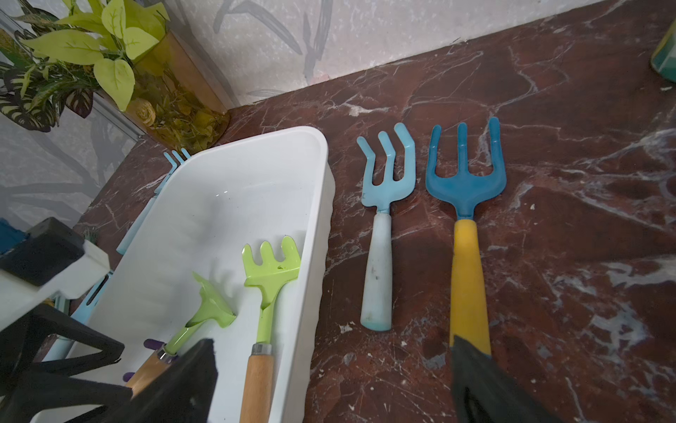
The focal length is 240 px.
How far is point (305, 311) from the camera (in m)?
0.18
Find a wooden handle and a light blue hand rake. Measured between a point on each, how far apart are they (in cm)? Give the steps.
Wooden handle: pixel (257, 400), depth ≈ 19.4 cm
Light blue hand rake: pixel (393, 190), depth ≈ 26.3 cm
Gap in the image plane ≈ 21.1 cm
Depth gap = 26.3 − 19.4 = 6.9 cm
Distance = √(gap in the image plane² + depth gap²) = √(21.1² + 6.9²) = 22.2 cm
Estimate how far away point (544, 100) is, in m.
0.26
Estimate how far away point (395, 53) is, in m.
0.42
